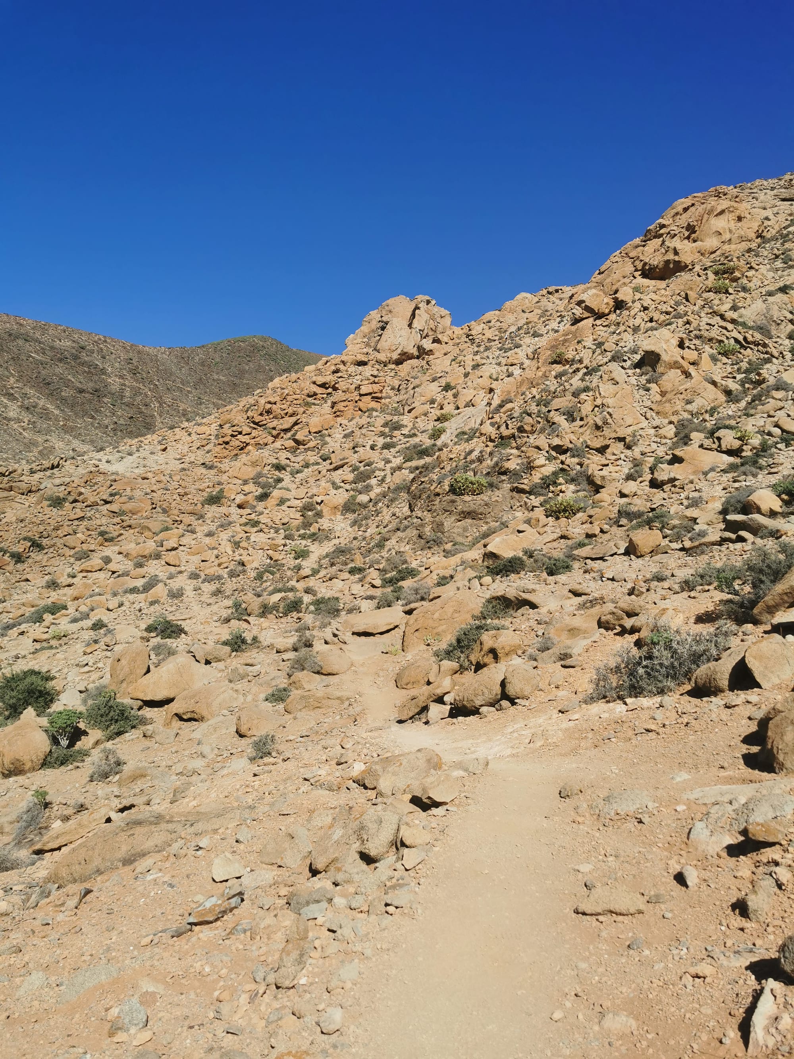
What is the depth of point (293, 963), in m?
4.164
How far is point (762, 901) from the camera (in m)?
3.445
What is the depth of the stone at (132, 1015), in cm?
387.1
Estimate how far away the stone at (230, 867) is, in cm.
547.7
